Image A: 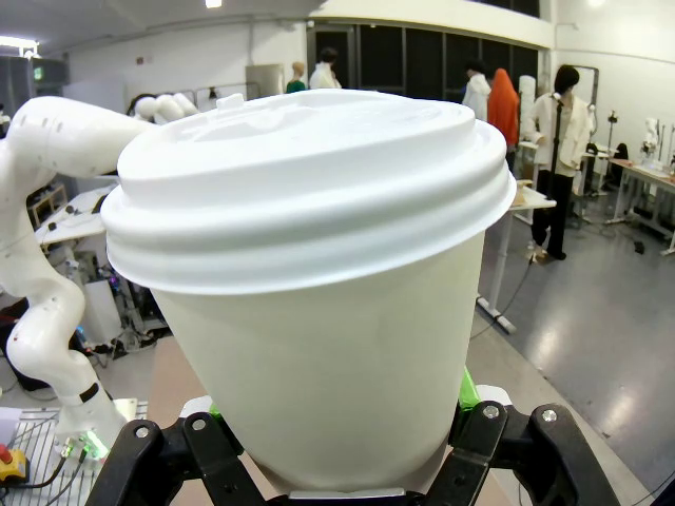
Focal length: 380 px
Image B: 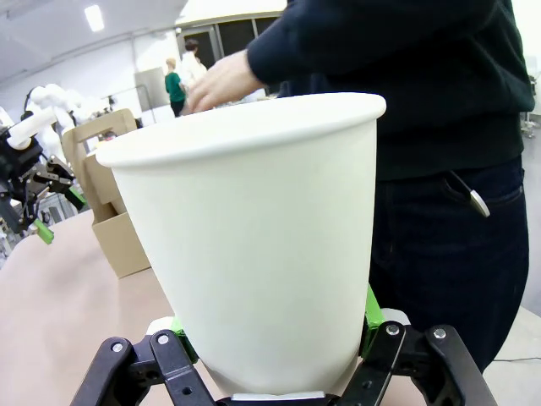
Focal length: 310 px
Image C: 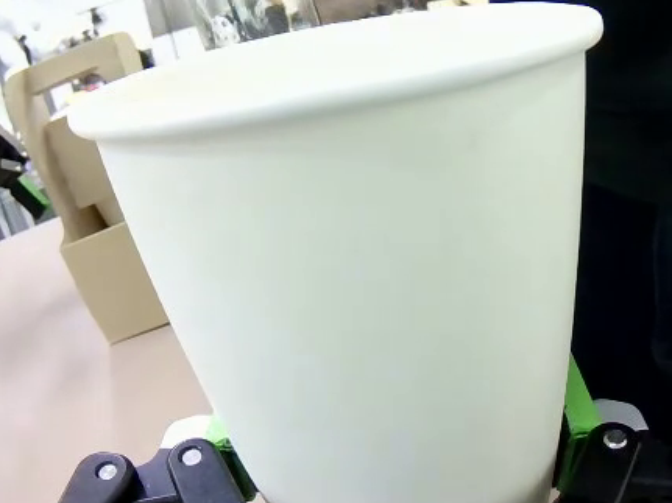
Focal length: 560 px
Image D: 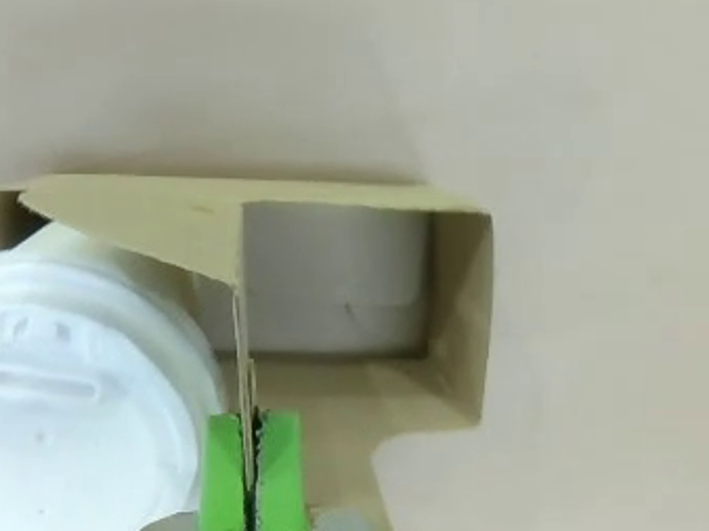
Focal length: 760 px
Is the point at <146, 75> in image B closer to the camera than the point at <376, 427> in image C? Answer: no
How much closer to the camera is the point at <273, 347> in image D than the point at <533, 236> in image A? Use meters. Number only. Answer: 2.87
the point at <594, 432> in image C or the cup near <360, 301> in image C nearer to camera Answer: cup near <360, 301> in image C
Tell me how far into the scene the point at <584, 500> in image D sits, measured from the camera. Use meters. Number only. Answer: 0.40
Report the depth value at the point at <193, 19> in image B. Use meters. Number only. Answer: 4.76
